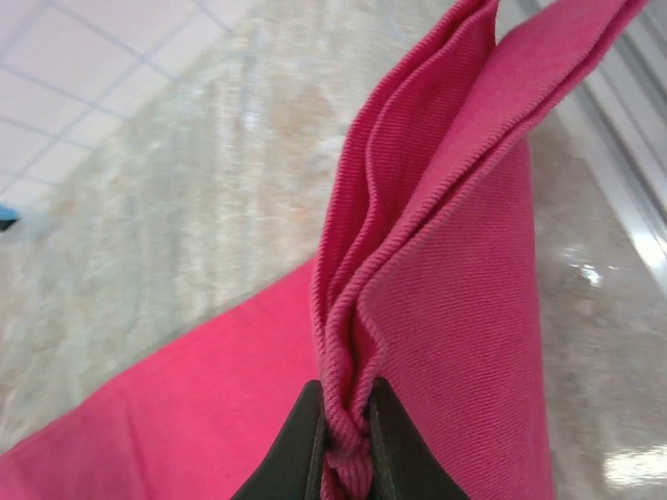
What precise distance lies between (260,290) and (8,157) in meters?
0.321

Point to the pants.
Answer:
(417, 240)

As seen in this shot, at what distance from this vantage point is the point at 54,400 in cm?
43.1

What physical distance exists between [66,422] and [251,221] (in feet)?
0.977

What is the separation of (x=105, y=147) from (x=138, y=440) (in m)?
0.293

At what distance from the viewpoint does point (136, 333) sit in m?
0.378

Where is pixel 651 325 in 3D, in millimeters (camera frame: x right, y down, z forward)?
(154, 36, 199)

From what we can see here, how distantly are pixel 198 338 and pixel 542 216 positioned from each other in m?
0.267

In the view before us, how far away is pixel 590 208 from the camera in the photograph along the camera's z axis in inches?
8.48

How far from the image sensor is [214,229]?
342 mm

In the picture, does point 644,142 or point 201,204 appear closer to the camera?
point 644,142

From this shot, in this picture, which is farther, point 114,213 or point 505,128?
point 114,213

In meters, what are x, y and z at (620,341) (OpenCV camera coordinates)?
(0.142, 0.045, 0.204)

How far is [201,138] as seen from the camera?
35.9 cm

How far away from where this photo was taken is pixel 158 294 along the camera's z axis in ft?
1.206

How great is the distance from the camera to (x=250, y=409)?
0.304 meters

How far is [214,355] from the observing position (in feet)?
1.069

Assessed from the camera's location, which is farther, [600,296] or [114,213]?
[114,213]
